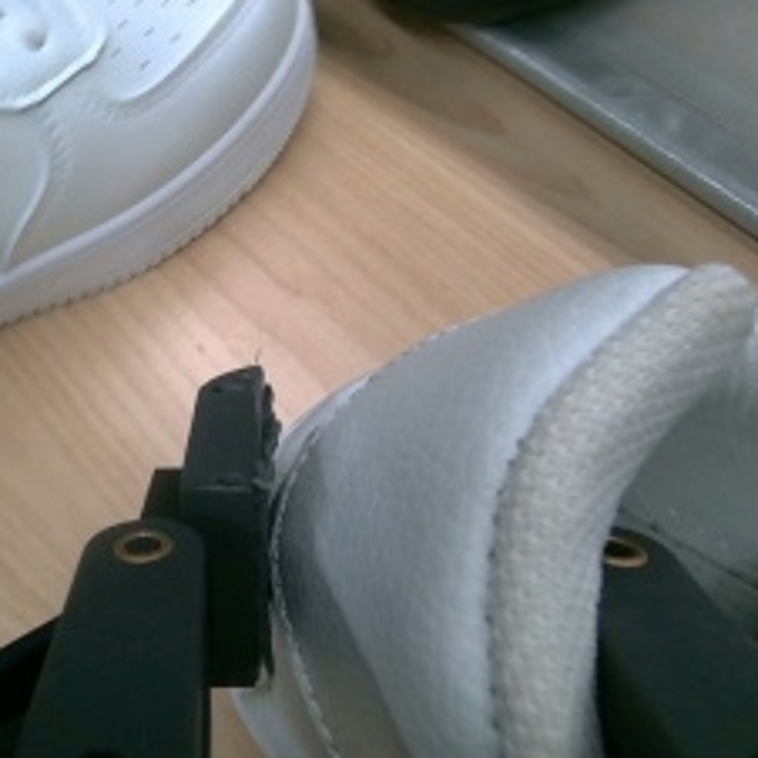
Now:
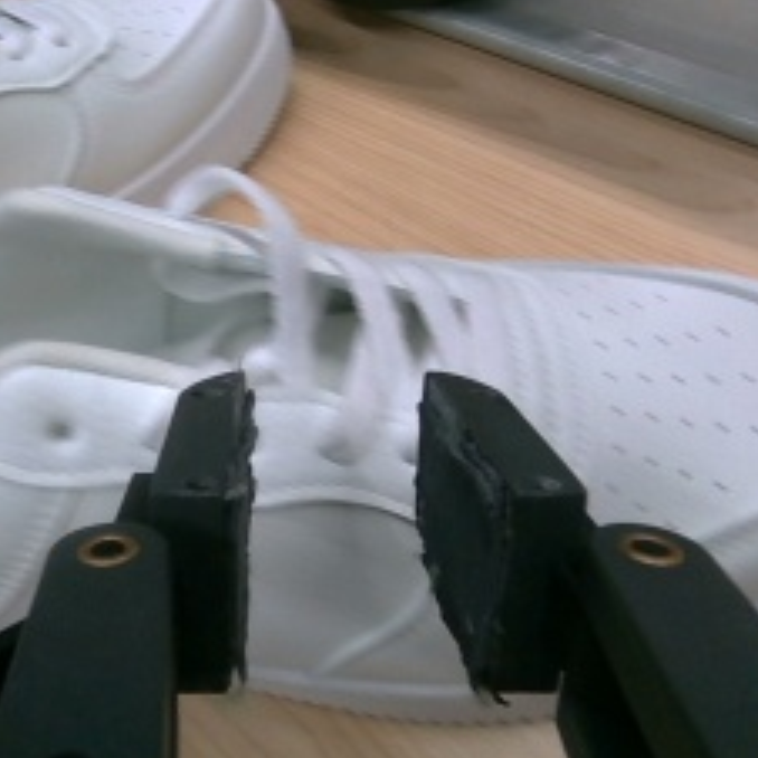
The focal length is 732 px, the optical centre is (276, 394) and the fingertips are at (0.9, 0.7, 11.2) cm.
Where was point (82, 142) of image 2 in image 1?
[49, 181]
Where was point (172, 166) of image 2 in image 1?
[148, 210]
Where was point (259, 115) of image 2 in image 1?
[270, 142]
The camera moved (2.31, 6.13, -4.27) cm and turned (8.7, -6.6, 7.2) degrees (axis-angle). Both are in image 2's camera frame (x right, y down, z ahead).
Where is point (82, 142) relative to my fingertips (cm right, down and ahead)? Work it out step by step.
Match in image 1: (49, 181)
Lens distortion: small
With the camera's turn undone = (49, 181) rotated by (-8.7, 6.6, -7.2) degrees = (127, 324)
Disparity in y = 324 - 142 = 182 px
Pixels from centre = 324 - 394 = -70 px
Depth = (focal length × move down - pixels from centre × move ahead) / disparity = (732 × 6.13 - (-70) × (-4.27)) / 182 = (4487.16 - 298.9) / 182 = 4188.26 / 182 = 23.0 cm
Right of the camera = (x - centre x) × depth / focal length = (82 - 276) × 23.0 / 732 = -6.1 cm
Down from the camera = (y - centre y) × depth / focal length = (142 - 394) × 23.0 / 732 = -7.9 cm
From the fingertips = (right, down, depth) - fingertips = (-6.1, -7.9, 23.0) - (0.9, 0.7, 11.2) = (-7.0, -8.6, 11.8) cm
Between the fingers? no
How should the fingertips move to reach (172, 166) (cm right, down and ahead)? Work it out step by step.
Match in image 1: (148, 210)
Lens distortion: small
With the camera's turn undone = (148, 210) rotated by (-8.7, 6.6, -7.2) degrees = (221, 338)
Disparity in y = 338 - 166 = 172 px
Pixels from centre = 338 - 394 = -56 px
Depth = (focal length × move down - pixels from centre × move ahead) / disparity = (732 × 6.13 - (-56) × (-4.27)) / 172 = (4487.16 - 239.12) / 172 = 4248.04 / 172 = 24.7 cm
Right of the camera = (x - centre x) × depth / focal length = (172 - 276) × 24.7 / 732 = -3.5 cm
Down from the camera = (y - centre y) × depth / focal length = (166 - 394) × 24.7 / 732 = -7.7 cm
From the fingertips = (right, down, depth) - fingertips = (-3.5, -7.7, 24.7) - (0.9, 0.7, 11.2) = (-4.4, -8.4, 13.5) cm
Between the fingers? no
